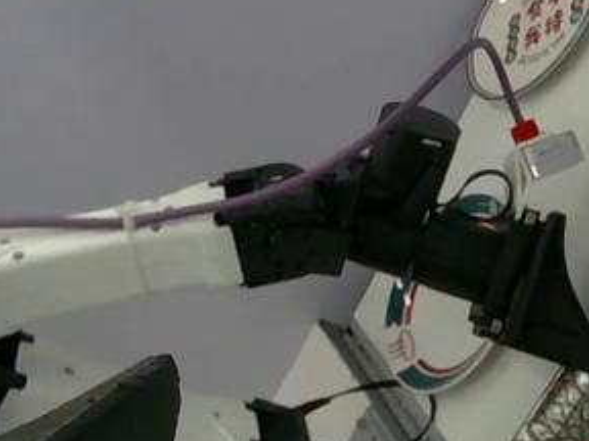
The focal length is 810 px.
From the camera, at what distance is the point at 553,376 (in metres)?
0.580

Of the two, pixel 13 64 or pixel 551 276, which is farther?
pixel 13 64

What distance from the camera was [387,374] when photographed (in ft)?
2.756

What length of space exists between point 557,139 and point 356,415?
40.3 centimetres

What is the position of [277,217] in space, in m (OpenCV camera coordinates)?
(-0.010, -0.002, 0.511)

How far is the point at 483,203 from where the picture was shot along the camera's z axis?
761 mm

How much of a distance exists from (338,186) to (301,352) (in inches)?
20.42

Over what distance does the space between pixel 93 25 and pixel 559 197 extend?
1.565 feet

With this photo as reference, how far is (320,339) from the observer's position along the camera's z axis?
96.9 cm

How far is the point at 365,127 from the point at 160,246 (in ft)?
1.490

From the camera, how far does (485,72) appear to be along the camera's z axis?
85.2cm

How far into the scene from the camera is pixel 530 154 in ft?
1.801

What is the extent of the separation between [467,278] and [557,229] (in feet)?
0.229

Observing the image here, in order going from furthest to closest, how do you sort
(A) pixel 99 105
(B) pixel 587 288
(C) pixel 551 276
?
(A) pixel 99 105 > (B) pixel 587 288 > (C) pixel 551 276

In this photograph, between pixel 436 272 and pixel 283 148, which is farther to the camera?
pixel 283 148

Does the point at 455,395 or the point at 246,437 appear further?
the point at 455,395

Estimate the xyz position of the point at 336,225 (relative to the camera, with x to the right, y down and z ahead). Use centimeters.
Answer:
(2.8, 0.3, 52.2)

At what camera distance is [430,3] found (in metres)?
0.892

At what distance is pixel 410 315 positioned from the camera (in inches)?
32.08

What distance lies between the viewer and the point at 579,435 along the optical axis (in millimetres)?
553

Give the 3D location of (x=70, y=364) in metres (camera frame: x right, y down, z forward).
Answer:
(-0.160, 0.105, 0.613)

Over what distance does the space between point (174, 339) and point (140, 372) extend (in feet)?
2.762

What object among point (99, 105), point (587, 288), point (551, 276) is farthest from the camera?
point (99, 105)
